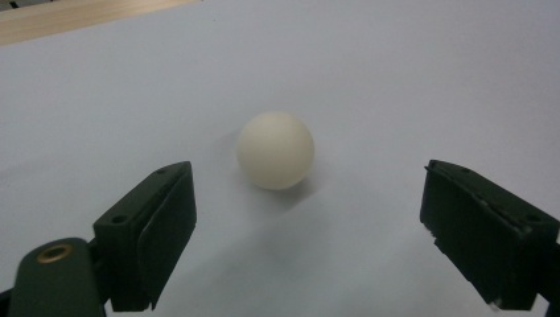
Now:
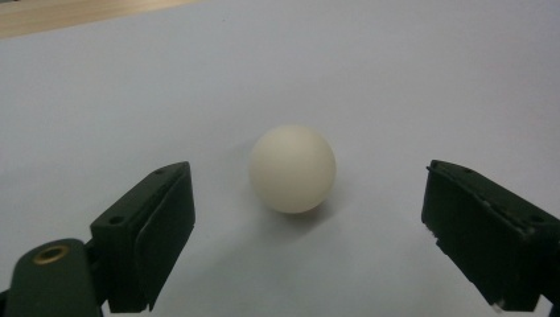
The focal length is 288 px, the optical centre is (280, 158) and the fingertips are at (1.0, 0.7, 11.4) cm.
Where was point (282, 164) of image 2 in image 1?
[265, 146]
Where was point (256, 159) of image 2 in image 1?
[242, 142]
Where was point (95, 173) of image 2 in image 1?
[99, 163]
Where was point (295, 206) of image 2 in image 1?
[277, 183]
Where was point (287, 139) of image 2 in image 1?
[270, 123]
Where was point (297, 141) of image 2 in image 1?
[279, 125]
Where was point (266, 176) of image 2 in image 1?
[251, 157]
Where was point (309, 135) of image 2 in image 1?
[289, 119]
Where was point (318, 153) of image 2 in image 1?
[298, 135]
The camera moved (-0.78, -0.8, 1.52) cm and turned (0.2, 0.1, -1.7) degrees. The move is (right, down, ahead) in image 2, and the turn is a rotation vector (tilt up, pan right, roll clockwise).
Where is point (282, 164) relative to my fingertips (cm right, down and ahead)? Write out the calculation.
Same point in image 1: (265, 146)
Lens distortion: small
Corrected for the turn = (265, 146) rotated by (-0.2, -0.1, 1.7) degrees = (265, 147)
Parallax in x = 265 − 282 = -17 px
Pixels from centre = 265 − 280 = -15 px
Depth = (focal length × move right − pixels from centre × move ahead) / parallax = (288 × (-0.78) − (-15) × 1.52) / (-17) = (-224.64 − (-22.8)) / (-17) = -201.84 / (-17) = 11.9 cm
Right of the camera = (x − centre x) × depth / focal length = (282 − 280) × 11.9 / 288 = 0.1 cm
Down from the camera = (y − centre y) × depth / focal length = (164 − 158) × 11.9 / 288 = 0.2 cm
Offset = (right, down, depth) − fingertips = (0.1, 0.2, 11.9) − (1.0, 0.7, 11.4) = (-0.9, -0.5, 0.5) cm
Between the fingers? maybe
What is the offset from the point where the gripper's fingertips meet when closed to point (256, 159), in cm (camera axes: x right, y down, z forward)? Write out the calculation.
Same point in image 1: (242, 142)
Lens distortion: small
Corrected for the turn = (242, 142) rotated by (-0.2, -0.1, 1.7) degrees = (242, 142)
Parallax in y = 142 − 159 = -17 px
Pixels from centre = 142 − 158 = -16 px
Depth = (focal length × move down − pixels from centre × move ahead) / parallax = (288 × (-0.8) − (-16) × 1.52) / (-17) = (-230.4 − (-24.32)) / (-17) = -206.08 / (-17) = 12.1 cm
Right of the camera = (x − centre x) × depth / focal length = (256 − 280) × 12.1 / 288 = -1.0 cm
Down from the camera = (y − centre y) × depth / focal length = (159 − 158) × 12.1 / 288 = 0.0 cm
Offset = (right, down, depth) − fingertips = (-1.0, 0.0, 12.1) − (1.0, 0.7, 11.4) = (-2.0, -0.7, 0.7) cm
Between the fingers? maybe
